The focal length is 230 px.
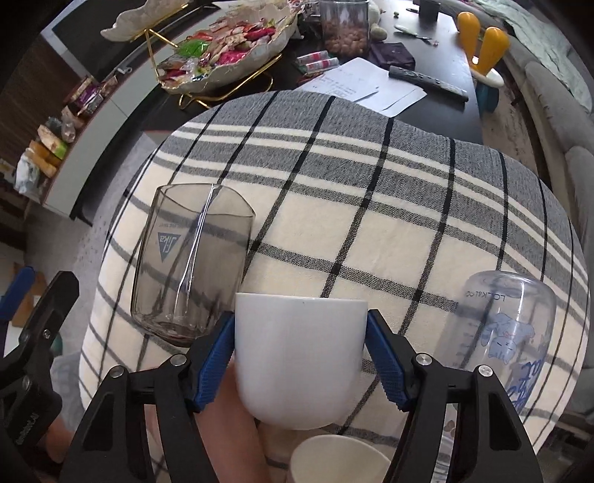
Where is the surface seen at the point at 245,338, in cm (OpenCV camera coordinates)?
(-2.3, 3.6, 9.2)

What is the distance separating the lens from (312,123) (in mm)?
183

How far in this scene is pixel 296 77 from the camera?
32.7 cm

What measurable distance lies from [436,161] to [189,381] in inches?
8.53

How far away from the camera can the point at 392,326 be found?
0.14m

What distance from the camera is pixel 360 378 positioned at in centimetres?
13.3

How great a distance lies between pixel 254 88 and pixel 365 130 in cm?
29.0

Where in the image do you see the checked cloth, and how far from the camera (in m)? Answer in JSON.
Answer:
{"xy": [352, 208], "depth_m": 0.158}

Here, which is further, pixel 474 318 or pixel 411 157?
pixel 411 157

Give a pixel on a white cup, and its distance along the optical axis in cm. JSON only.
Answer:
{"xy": [299, 357], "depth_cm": 8.4}

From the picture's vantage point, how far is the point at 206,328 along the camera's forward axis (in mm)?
114

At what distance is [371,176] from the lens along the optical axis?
162 millimetres

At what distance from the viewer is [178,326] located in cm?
10.5

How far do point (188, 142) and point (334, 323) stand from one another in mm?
236

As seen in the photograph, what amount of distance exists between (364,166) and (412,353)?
0.14 meters

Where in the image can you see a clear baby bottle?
[508, 327]

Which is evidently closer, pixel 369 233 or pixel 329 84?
pixel 369 233

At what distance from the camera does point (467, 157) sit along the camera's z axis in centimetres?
15.1

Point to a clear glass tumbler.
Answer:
(192, 264)

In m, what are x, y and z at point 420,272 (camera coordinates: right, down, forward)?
(0.081, 0.012, 0.140)

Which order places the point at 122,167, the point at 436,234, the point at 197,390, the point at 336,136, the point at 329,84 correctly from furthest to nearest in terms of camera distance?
the point at 122,167, the point at 329,84, the point at 336,136, the point at 436,234, the point at 197,390
